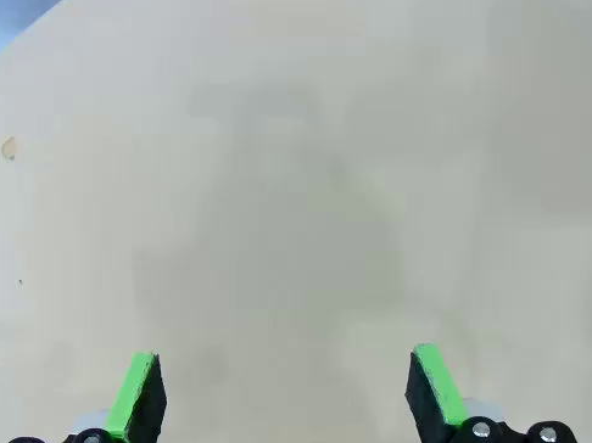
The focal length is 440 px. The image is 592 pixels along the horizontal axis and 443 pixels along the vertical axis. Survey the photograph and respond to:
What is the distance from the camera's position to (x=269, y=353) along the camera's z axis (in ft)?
0.815

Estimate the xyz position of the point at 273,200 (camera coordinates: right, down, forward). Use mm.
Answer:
(-13, -13, 262)

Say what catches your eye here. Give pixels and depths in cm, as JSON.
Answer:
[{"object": "small brownish fleck", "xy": [10, 147], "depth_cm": 28.9}]

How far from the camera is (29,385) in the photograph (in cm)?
25.9

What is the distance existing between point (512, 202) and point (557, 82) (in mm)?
97

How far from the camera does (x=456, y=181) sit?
253mm

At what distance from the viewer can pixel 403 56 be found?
0.269 m

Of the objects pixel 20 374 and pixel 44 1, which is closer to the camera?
pixel 20 374

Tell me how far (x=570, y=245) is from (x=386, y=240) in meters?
0.120

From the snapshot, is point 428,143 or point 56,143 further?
point 56,143

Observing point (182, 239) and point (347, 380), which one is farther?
point (182, 239)

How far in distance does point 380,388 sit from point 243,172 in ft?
0.500

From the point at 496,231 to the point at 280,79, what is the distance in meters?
0.163

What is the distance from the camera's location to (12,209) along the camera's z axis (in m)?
0.280

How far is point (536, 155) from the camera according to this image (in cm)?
25.1

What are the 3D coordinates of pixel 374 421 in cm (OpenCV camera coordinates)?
(4.6, 11.6, 23.6)

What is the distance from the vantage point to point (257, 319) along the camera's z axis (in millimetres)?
252

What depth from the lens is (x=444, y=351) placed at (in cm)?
23.9
